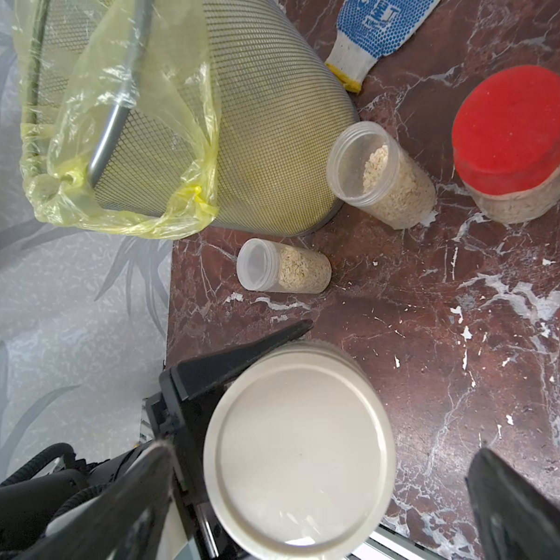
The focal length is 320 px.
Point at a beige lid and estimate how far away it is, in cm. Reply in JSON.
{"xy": [298, 448], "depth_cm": 13.2}
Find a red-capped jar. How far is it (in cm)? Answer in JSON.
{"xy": [516, 119], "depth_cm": 19.5}
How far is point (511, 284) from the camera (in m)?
0.304
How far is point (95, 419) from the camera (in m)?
0.651
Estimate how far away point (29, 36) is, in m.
0.318
